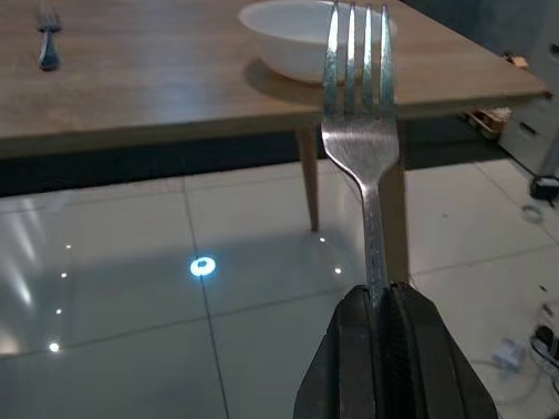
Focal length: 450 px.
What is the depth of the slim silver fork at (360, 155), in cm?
12.8
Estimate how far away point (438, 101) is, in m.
0.396
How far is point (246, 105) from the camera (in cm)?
36.0
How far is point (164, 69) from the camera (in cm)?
40.9
